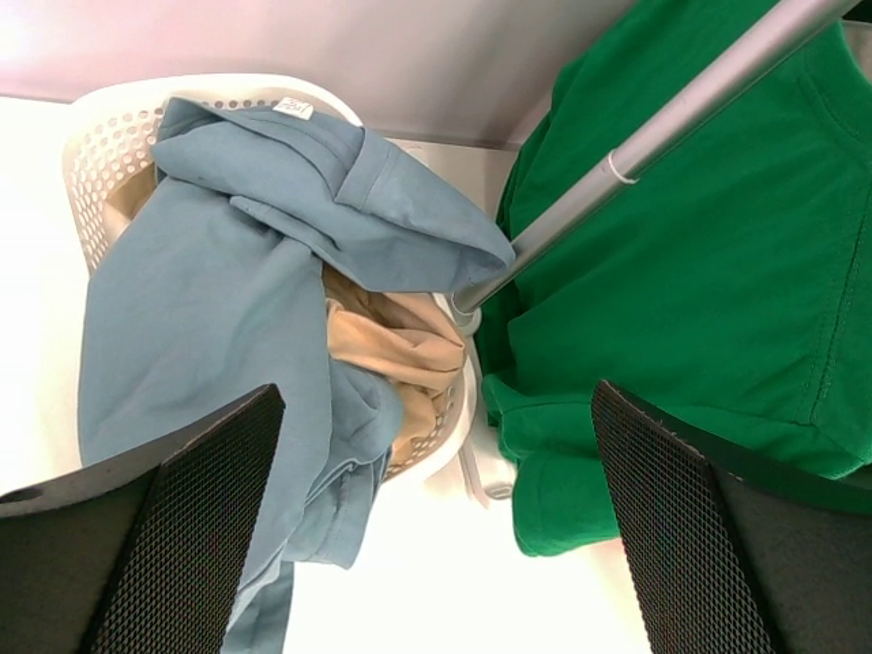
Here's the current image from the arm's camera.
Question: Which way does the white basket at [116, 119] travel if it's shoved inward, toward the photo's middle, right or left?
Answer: right

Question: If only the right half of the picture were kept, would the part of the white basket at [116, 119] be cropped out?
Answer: yes

